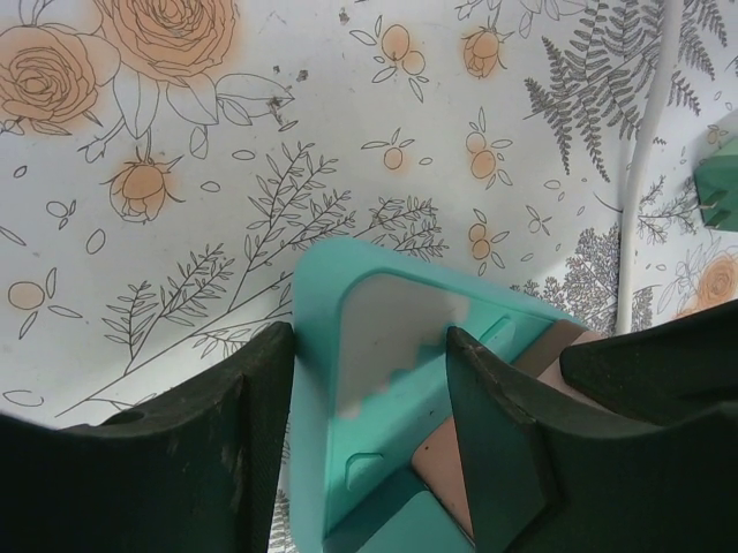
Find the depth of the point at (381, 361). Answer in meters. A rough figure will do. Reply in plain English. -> The camera sees the point at (381, 361) at a depth of 0.14 meters.
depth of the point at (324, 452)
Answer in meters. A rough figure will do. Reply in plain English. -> The point at (324, 452) lies at roughly 0.14 meters from the camera.
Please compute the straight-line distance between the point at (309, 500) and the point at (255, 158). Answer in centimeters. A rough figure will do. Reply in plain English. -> Going straight from the point at (309, 500) to the point at (255, 158) covers 12 centimeters.
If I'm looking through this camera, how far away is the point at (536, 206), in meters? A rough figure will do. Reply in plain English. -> The point at (536, 206) lies at roughly 0.21 meters from the camera.
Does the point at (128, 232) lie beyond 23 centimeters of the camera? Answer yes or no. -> no
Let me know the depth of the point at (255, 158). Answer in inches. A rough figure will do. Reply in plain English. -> The point at (255, 158) is at a depth of 6 inches.
